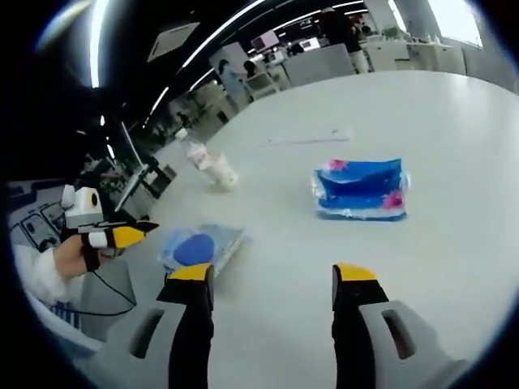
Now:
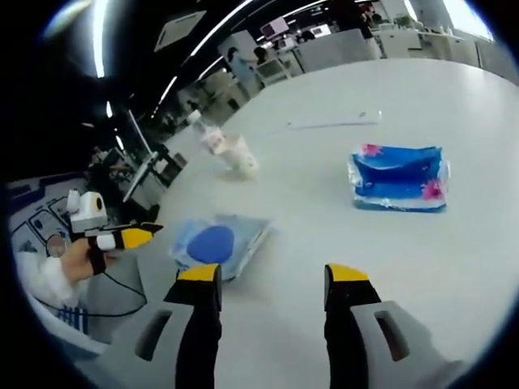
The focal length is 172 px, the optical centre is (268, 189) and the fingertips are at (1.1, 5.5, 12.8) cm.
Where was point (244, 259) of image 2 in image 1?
[219, 263]
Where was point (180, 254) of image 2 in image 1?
[168, 259]
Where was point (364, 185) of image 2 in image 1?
[328, 198]
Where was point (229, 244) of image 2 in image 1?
[210, 251]
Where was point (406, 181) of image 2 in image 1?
[369, 192]
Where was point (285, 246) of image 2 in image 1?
[259, 253]
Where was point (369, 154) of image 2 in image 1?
[336, 169]
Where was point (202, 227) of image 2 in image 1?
[187, 235]
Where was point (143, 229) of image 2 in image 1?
[136, 228]
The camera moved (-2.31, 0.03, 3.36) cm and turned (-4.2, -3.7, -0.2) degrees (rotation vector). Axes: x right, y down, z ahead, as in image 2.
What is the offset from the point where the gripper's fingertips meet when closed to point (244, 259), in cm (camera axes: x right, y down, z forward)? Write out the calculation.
Same point in image 1: (219, 263)
Lens distortion: too large to triangulate
Depth ≈ 19.1 cm
Right of the camera ≈ -3.0 cm
Down from the camera ≈ 8.4 cm
From the fingertips = (right, down, depth) - fingertips = (-3.0, 8.4, 19.1) - (1.1, 5.5, 12.8) = (-4.1, 2.9, 6.3) cm
Between the fingers? no
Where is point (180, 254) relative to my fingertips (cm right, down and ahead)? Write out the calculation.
Same point in image 1: (168, 259)
Lens distortion: too large to triangulate
Depth ≈ 27.4 cm
Right of the camera ≈ -16.5 cm
Down from the camera ≈ 12.1 cm
From the fingertips = (right, down, depth) - fingertips = (-16.5, 12.1, 27.4) - (1.1, 5.5, 12.8) = (-17.6, 6.6, 14.6) cm
Between the fingers? no
